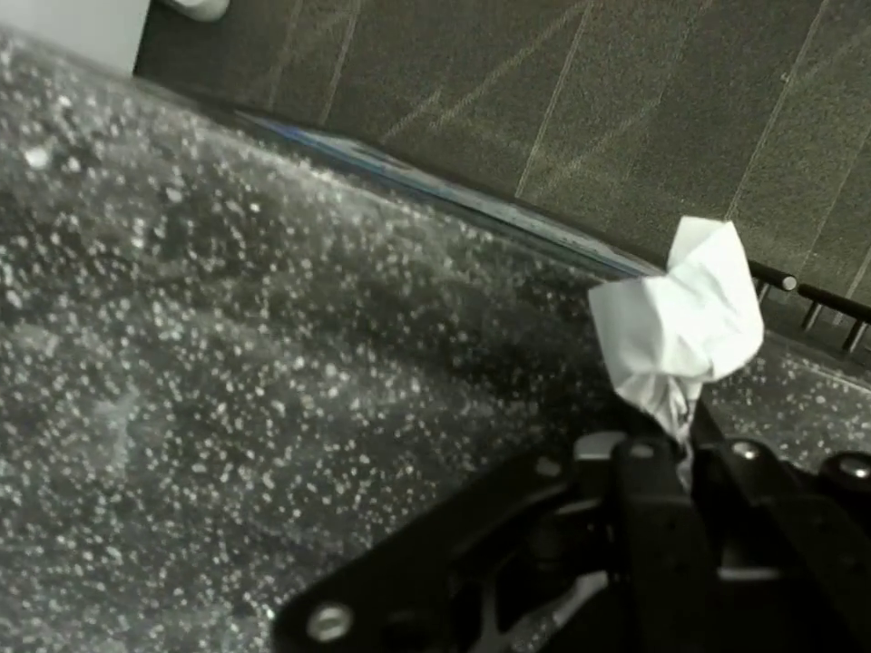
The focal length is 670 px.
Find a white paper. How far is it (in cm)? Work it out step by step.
Position in the image: (678, 320)
Opposite edges: (616, 391), (739, 240)
Span in the image = √((739 − 616)² + (391 − 240)²) = 195 px
Actual span ≈ 4.3 cm
Depth = focal length × actual span ÷ span in the image = 670 × 4.3 ÷ 195 = 14.8 cm
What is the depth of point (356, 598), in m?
0.086
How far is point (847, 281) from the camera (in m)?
1.048
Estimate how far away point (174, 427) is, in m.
0.174
